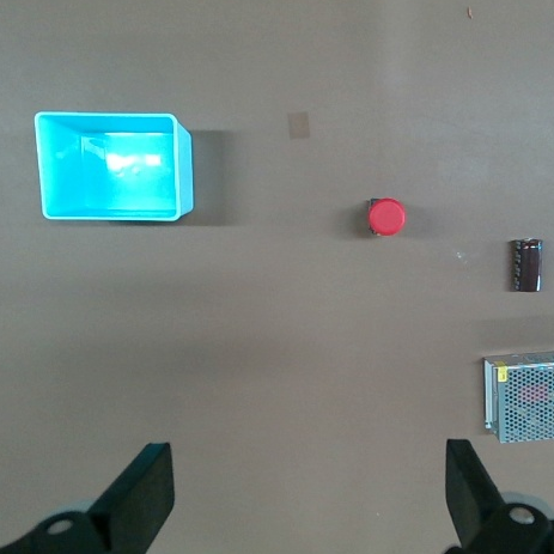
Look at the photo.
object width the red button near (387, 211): 3.7 centimeters
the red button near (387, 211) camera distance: 47.9 centimeters
